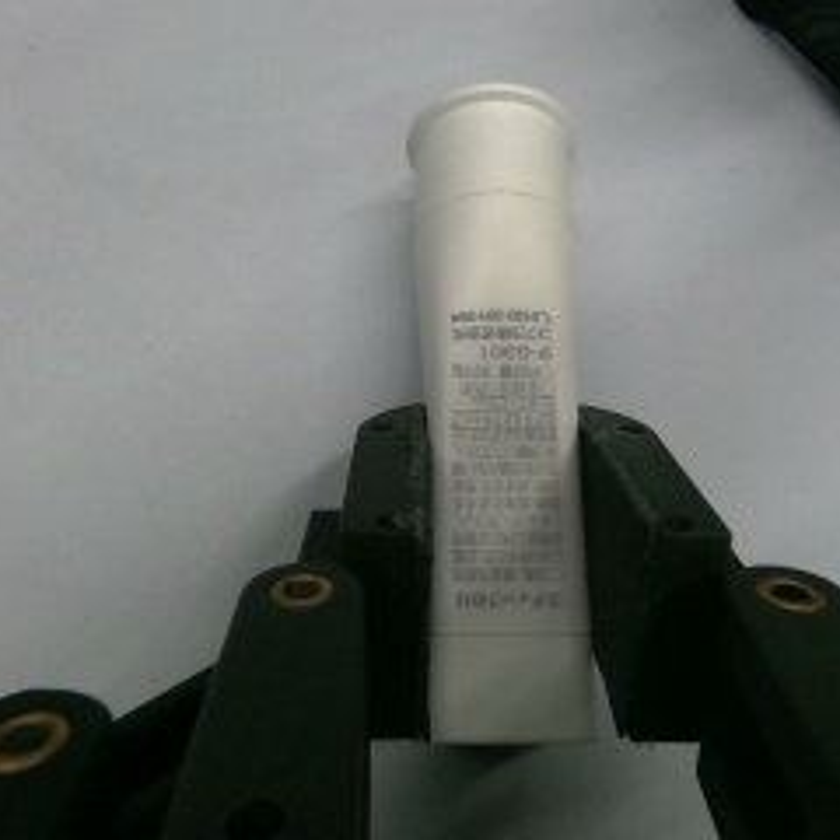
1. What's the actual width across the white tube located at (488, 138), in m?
About 0.017 m.
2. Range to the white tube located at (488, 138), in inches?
Estimated at 3.8 in.
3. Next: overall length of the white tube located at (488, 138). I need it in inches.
Best guess, 3.1 in.
